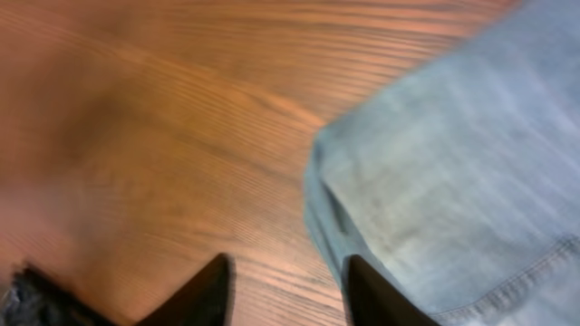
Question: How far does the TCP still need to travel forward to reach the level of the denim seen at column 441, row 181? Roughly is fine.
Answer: 16 centimeters

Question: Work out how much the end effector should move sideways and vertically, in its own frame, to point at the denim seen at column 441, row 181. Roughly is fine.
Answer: Right: 14 centimeters / down: 5 centimeters

